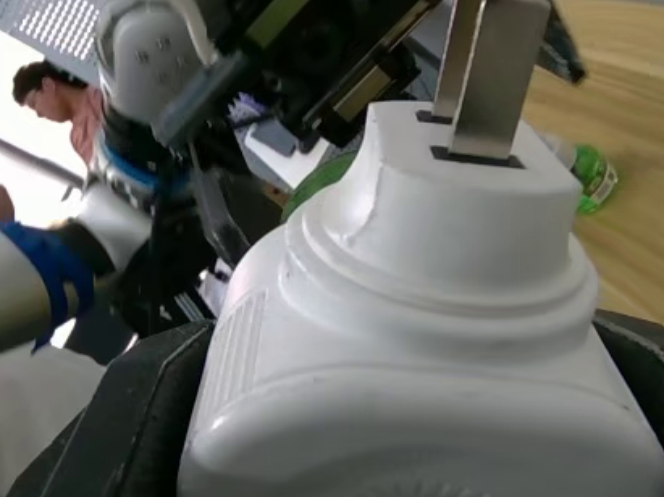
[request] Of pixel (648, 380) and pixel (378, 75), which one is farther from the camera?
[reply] pixel (378, 75)
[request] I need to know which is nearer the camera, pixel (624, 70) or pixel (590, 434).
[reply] pixel (590, 434)
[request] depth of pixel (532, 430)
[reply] 62mm
